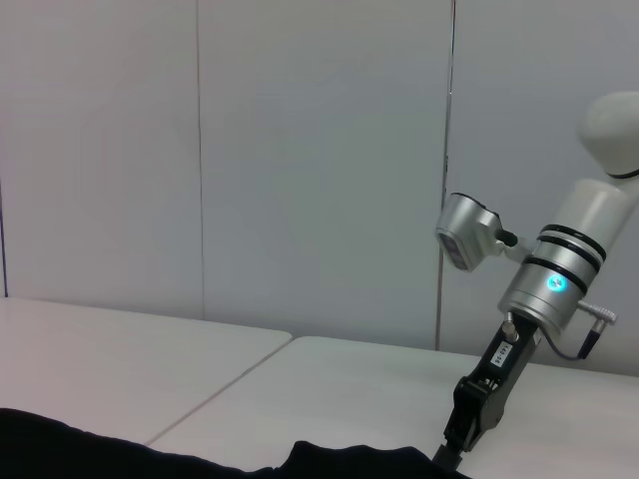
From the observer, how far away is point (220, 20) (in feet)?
2.88

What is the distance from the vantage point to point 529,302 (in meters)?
0.49

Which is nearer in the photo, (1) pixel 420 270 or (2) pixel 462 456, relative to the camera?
(2) pixel 462 456

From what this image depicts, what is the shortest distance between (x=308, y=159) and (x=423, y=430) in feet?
1.39

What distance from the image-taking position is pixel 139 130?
94.8 cm

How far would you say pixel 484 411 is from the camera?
493mm

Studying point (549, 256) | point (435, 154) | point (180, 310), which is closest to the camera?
point (549, 256)

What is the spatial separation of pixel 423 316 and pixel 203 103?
44.7 cm

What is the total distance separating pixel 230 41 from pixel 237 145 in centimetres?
14.6

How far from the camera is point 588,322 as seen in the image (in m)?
0.77

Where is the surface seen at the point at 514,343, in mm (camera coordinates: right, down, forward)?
(163, 82, 497)

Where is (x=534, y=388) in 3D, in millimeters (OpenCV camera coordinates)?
(251, 166, 696)

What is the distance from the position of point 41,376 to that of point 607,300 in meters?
0.69

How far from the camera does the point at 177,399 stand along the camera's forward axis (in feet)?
2.15

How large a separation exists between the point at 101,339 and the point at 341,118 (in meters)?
0.45

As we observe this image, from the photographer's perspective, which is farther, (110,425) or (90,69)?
(90,69)

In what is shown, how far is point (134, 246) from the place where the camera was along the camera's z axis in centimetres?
98.5

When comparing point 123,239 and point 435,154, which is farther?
point 123,239

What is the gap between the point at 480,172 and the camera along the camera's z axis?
0.79m

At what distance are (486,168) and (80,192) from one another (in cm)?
64.2

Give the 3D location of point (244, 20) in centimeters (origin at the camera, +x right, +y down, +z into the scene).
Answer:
(-9.7, -31.5, 86.4)

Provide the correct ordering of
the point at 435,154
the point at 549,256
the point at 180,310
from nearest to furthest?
the point at 549,256, the point at 435,154, the point at 180,310

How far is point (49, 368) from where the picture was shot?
0.74 m
